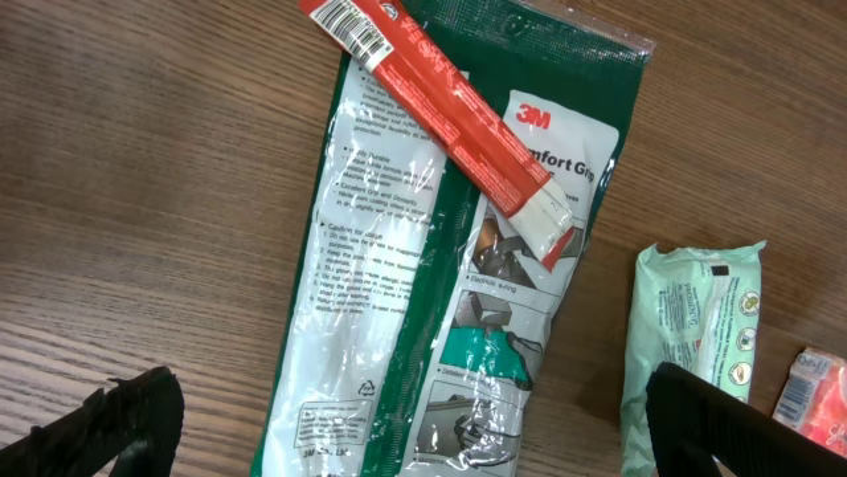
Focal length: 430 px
When laying out callouts, which side of the pale green wipes packet at (698,285), right or left, is farther from the gripper?
Right
If the white instruction-printed pack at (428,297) tows the pale green wipes packet at (698,285) behind it, which way is the pair heading in the image, left or right?
Left
In OpenGL-style texture coordinates with v = 0 at the bottom of the image, which has the smaller v, the white instruction-printed pack or the dark barcode strip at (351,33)?
The white instruction-printed pack
